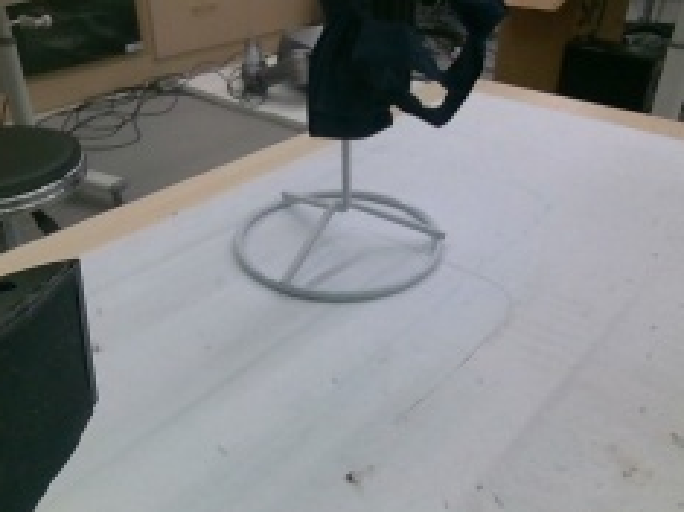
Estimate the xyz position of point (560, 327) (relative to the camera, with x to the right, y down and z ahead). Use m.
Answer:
(0.118, 0.039, 0.346)

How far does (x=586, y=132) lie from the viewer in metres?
0.60

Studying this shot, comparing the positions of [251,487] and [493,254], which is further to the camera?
[493,254]

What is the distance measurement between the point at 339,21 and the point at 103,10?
2.67 m

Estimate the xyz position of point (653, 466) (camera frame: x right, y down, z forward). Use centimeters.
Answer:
(13.0, 8.8, 26.6)

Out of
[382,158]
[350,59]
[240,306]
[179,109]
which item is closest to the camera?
[350,59]

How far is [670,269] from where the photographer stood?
1.300 feet

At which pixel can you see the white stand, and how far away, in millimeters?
[339, 242], 418 millimeters

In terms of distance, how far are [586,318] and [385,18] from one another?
0.20 m

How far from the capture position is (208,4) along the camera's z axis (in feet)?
9.31

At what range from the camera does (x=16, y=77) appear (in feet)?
5.84

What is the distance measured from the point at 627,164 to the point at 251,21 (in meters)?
2.81

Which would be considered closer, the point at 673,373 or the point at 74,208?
the point at 673,373

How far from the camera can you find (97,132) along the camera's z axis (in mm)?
2358

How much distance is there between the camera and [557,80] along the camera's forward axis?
2.20m

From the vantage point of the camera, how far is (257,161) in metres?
0.58

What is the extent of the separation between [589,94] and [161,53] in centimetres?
179.6

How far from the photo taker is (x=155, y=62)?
2.79 m
